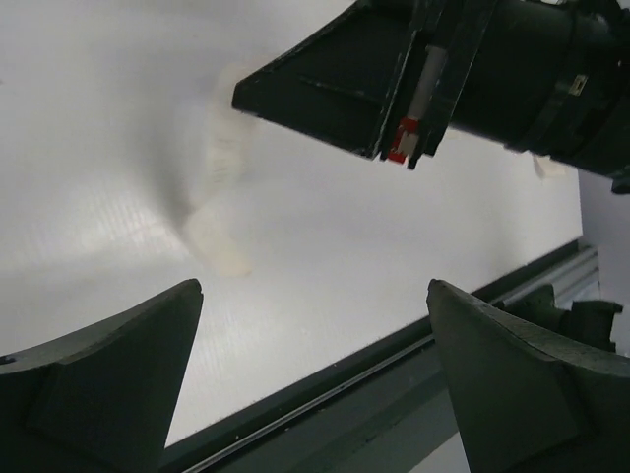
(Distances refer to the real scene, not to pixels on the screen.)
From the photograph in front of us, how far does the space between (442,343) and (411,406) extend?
357mm

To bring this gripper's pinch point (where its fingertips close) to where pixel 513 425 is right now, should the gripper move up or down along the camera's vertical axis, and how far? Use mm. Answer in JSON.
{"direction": "down", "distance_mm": 22}

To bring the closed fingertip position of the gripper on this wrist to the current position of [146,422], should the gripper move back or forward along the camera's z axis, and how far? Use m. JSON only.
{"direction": "back", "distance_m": 0.045}

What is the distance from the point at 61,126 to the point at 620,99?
0.986 feet

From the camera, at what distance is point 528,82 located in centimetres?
14.0

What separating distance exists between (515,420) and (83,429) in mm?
91

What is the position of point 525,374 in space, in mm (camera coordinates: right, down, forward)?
(45, 27, 80)

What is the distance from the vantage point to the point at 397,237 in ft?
1.396

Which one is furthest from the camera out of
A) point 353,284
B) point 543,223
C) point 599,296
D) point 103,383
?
point 599,296

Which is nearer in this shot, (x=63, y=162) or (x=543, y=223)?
(x=63, y=162)

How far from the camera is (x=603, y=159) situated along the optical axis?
5.72 inches

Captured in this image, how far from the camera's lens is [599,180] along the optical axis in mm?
707

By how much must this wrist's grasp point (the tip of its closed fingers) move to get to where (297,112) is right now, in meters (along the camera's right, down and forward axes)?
(-0.004, -0.076, 0.022)

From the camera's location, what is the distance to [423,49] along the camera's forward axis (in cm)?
14.1

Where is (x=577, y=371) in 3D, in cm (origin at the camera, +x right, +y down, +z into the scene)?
(4.5, 2.1, 6.4)

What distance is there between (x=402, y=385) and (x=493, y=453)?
0.365 m

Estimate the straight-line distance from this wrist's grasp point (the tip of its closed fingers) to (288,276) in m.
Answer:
0.204

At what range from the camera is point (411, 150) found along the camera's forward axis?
15.5cm

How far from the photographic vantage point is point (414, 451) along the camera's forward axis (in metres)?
0.452

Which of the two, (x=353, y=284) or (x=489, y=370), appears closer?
(x=489, y=370)

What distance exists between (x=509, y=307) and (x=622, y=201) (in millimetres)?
349

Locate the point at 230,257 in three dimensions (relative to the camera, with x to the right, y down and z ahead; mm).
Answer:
(-66, 9, 321)

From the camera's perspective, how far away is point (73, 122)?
0.257 meters

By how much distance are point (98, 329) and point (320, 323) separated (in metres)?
0.292

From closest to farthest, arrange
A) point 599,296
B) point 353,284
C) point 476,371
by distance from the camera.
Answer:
1. point 476,371
2. point 353,284
3. point 599,296

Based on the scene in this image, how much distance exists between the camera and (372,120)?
0.160m

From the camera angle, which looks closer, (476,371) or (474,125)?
(476,371)
